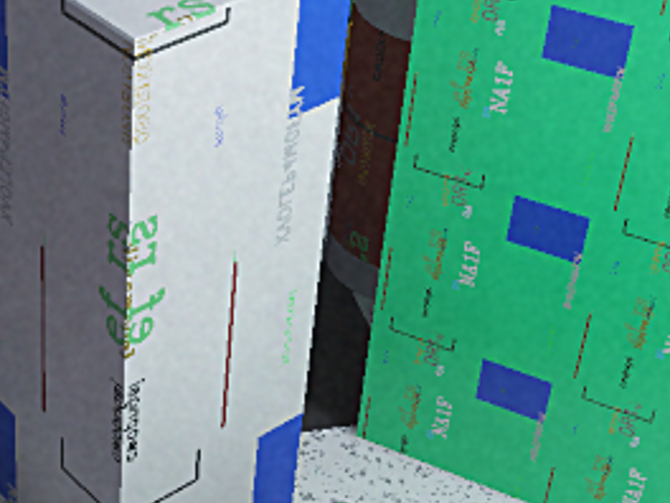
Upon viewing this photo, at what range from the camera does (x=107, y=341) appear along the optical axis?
44.9cm

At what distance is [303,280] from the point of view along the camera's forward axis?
1.596 ft

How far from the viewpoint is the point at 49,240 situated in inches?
17.80

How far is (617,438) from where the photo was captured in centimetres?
53.2

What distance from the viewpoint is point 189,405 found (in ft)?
1.566

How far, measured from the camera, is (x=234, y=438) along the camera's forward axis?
50.2 centimetres

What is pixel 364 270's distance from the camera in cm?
62.9
